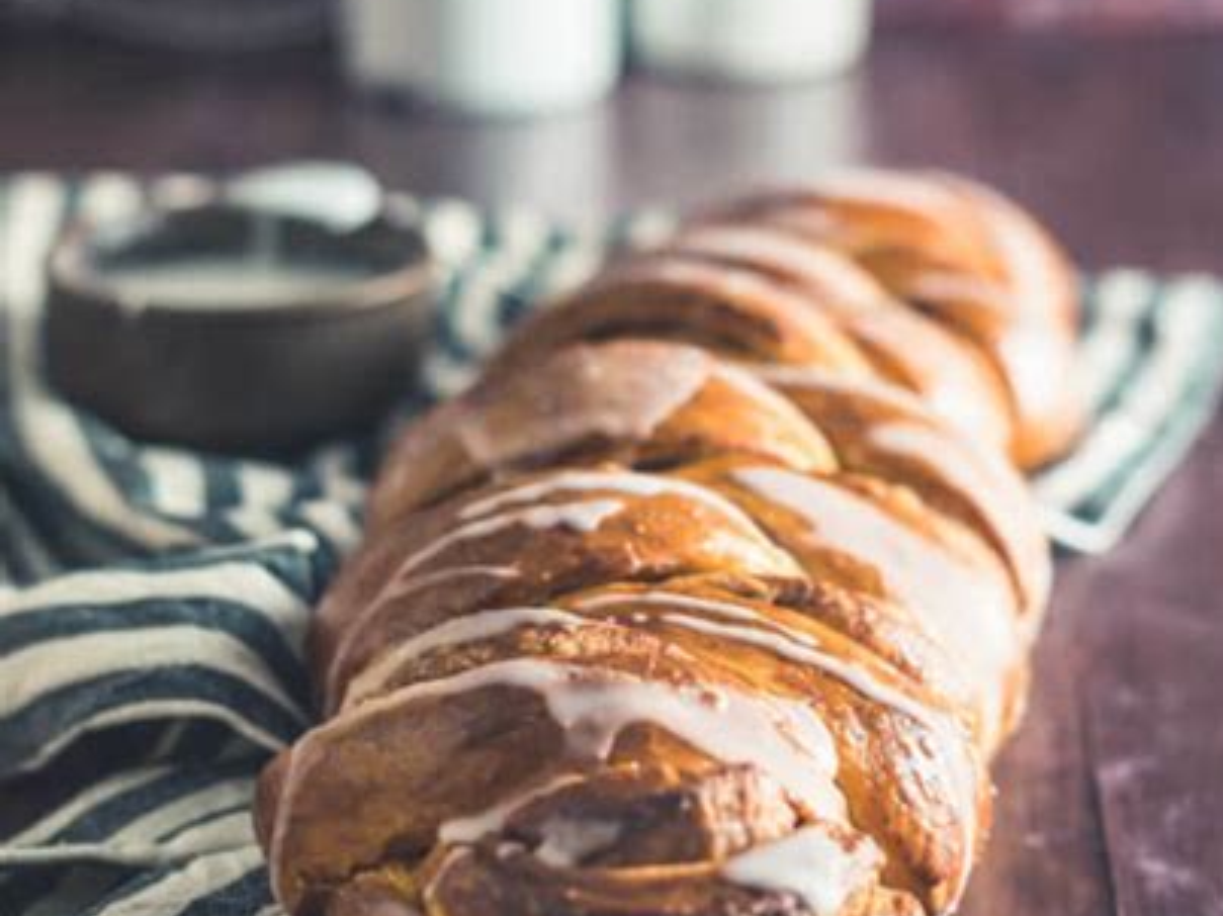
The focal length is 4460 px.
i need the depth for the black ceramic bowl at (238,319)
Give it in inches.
Approx. 43.3 inches
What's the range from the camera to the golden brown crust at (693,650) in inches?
Approx. 35.6 inches
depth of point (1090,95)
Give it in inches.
Approx. 58.8 inches
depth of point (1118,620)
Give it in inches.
Approx. 42.5 inches
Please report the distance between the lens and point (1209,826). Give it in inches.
Approx. 39.0 inches
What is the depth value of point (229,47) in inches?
Approx. 60.7 inches
